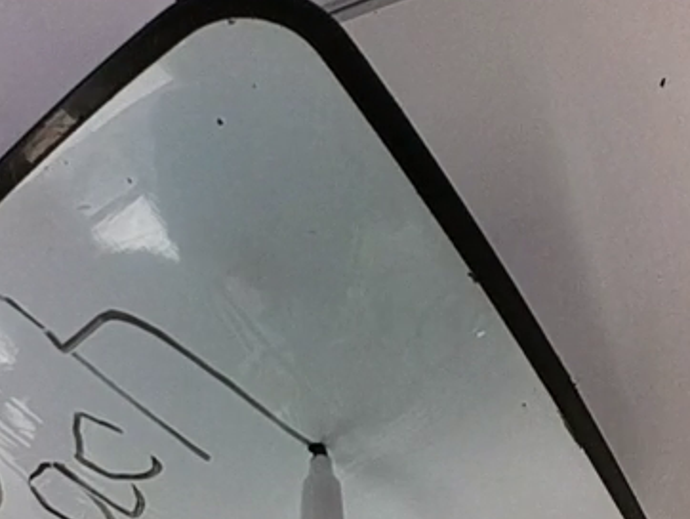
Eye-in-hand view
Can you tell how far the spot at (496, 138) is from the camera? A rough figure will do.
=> 33 centimetres
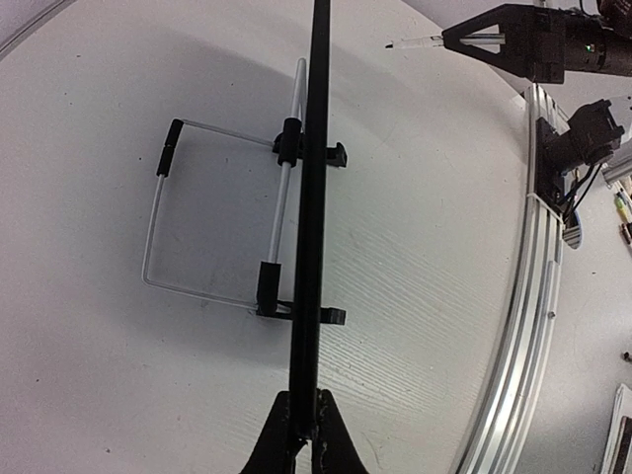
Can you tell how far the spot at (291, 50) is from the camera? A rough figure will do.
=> 38 centimetres
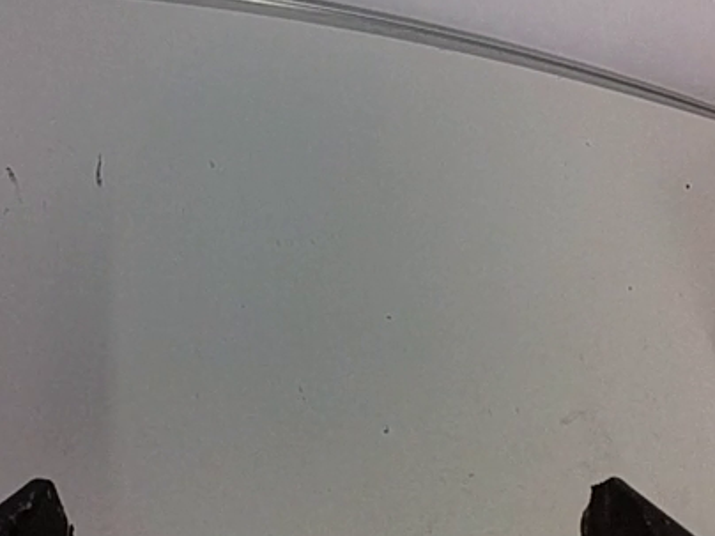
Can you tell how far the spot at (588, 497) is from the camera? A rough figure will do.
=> 42 centimetres
